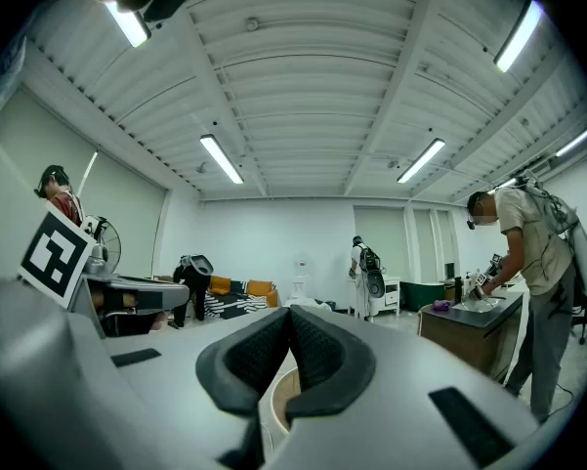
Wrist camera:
<question>Looking from the camera, how much further away is the point at (292,205) than the point at (239,292)?
A: 46 cm B: 314 cm C: 88 cm D: 166 cm</question>
<answer>A</answer>
<question>I'd like the distance from the camera to the point at (344,258).
A: 79 cm B: 305 cm C: 194 cm D: 124 cm</question>
<answer>B</answer>
<question>Check: the point at (359,224) nearer than 700 cm to camera?
A: Yes B: No</question>
<answer>A</answer>
